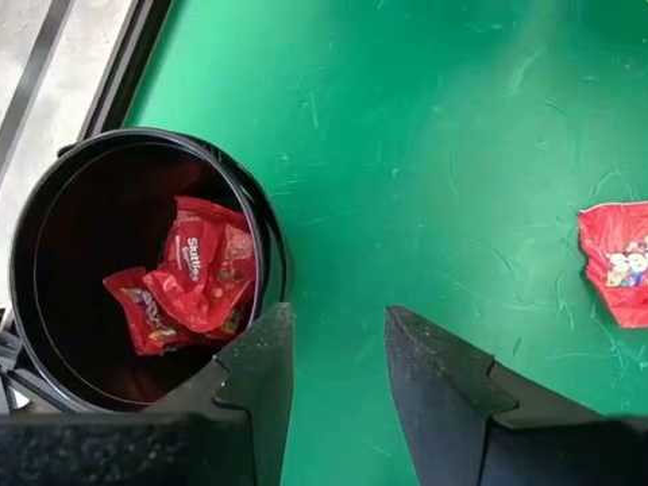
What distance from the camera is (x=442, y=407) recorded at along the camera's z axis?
0.07 meters

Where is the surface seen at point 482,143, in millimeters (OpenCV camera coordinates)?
(104, -65, 294)

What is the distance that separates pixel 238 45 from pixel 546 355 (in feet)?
1.01

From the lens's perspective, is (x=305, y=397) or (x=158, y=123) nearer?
(x=305, y=397)

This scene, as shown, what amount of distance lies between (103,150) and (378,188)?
17.5cm

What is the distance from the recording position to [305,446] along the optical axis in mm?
304

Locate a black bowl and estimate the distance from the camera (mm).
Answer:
(145,259), 319 mm

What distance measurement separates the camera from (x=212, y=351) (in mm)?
290

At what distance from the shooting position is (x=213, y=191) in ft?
1.00

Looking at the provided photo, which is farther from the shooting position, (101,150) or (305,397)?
(305,397)

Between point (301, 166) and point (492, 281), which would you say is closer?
point (492, 281)

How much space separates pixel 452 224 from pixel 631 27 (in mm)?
161

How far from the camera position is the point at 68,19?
1363mm

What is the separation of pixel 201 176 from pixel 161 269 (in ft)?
0.24

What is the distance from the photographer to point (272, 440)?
7.3 centimetres

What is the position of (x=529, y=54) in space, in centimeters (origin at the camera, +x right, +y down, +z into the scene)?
(13.4, -12.3, 29.1)

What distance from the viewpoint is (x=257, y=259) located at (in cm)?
19.8

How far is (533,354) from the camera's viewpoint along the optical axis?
0.28 meters
